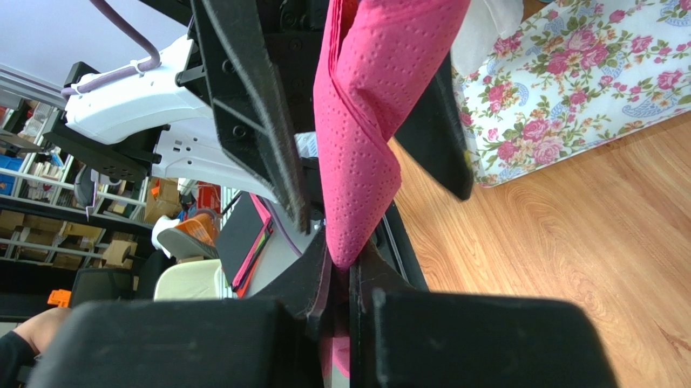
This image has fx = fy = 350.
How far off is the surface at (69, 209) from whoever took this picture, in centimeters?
Depth: 405.2cm.

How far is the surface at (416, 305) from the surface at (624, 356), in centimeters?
Best guess: 39.3cm.

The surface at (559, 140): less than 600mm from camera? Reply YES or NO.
YES.

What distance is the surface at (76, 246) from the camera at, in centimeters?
Somewhere near 424.8cm.

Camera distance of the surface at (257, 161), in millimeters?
That's 163mm.

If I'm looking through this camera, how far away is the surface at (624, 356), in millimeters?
It's 308mm away.

